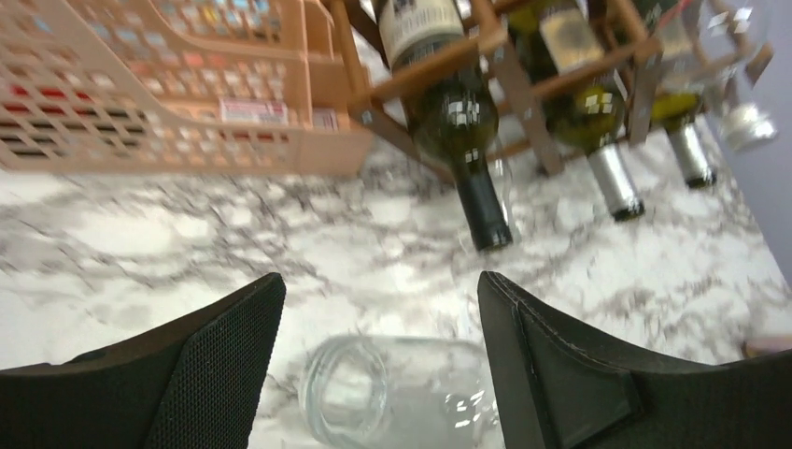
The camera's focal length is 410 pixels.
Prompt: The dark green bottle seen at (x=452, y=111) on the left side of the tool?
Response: No

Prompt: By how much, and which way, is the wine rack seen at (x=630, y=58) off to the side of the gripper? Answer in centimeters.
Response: right by 20.2

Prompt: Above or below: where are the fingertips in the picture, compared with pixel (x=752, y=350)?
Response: Above

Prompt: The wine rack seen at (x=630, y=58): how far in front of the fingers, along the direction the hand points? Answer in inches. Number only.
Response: 9.5

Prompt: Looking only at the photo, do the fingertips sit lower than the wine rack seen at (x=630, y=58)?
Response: Yes

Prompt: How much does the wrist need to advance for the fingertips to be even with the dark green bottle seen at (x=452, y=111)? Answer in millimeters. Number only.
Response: 187

